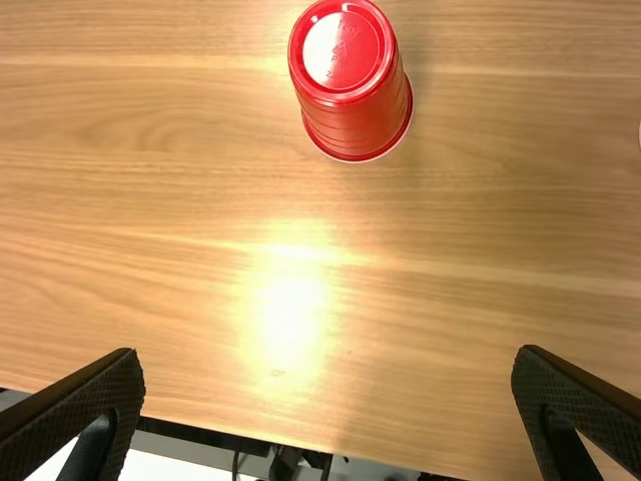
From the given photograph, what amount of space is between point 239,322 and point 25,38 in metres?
0.348

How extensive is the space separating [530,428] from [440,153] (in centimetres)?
27.8

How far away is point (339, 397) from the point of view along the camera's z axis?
350 mm

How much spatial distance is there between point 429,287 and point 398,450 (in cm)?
14.9

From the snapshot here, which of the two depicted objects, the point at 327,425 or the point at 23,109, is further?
the point at 23,109

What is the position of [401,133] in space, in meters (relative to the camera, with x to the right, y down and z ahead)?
(0.064, -0.087, 0.324)

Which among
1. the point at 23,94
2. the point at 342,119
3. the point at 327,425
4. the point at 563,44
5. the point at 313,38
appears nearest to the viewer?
the point at 313,38

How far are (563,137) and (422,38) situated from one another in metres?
0.139

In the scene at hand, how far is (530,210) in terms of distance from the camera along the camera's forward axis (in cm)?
31.5

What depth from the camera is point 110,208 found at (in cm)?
37.7

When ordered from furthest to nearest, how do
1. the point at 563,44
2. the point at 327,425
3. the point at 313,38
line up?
the point at 327,425 → the point at 563,44 → the point at 313,38

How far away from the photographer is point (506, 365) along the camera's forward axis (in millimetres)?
325

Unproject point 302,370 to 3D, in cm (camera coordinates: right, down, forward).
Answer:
(-1.9, 11.9, 35.4)

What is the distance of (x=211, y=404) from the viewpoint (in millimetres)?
371

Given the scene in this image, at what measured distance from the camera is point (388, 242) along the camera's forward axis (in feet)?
1.100

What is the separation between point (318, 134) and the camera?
0.309m

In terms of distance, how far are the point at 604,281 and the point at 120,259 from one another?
427 millimetres

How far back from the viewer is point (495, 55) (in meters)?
0.312

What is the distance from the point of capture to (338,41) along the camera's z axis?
222mm

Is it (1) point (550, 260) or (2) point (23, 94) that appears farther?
(2) point (23, 94)

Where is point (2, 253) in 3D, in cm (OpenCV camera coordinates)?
(-33.2, 1.5, 40.0)

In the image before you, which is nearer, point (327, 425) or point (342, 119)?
point (342, 119)

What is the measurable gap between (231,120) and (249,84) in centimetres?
3.5
